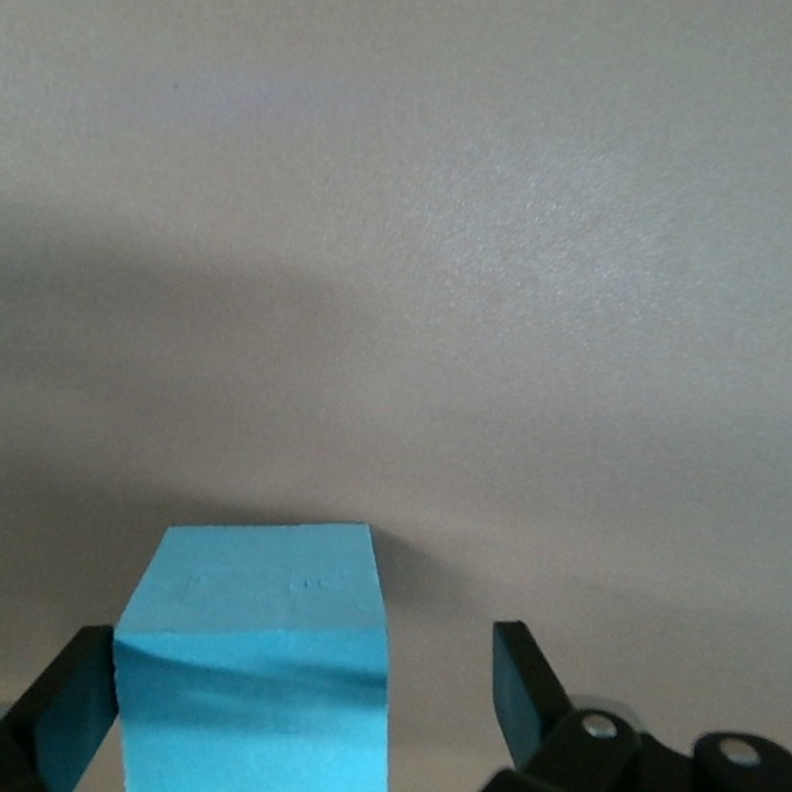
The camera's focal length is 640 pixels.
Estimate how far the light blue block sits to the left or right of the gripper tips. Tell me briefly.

Close to 1.1 cm left.

